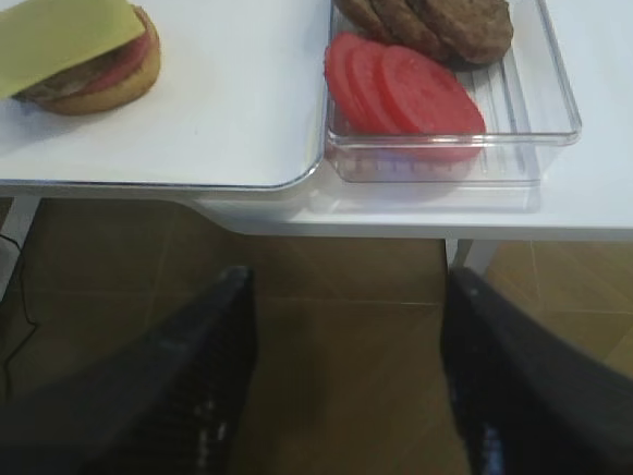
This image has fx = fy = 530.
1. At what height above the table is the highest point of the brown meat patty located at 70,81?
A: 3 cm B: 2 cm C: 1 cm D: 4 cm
D
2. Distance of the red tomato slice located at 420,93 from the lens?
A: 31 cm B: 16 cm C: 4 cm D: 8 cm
A
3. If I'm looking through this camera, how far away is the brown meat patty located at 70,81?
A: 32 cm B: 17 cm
A
